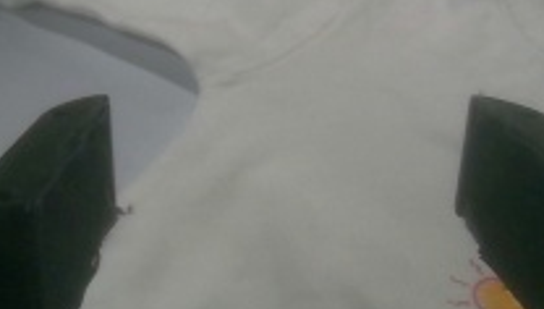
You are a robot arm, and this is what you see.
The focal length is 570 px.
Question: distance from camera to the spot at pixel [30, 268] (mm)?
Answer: Roughly 68 mm from the viewpoint.

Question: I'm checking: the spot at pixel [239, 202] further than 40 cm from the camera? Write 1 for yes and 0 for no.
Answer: 0

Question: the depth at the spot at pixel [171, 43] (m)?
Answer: About 0.247 m.

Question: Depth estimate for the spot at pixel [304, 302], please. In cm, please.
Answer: I'd say 16.9 cm.

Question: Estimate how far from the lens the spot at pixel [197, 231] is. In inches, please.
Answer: Maybe 7.3 in.

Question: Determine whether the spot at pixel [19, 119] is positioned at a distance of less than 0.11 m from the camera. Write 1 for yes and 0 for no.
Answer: 0

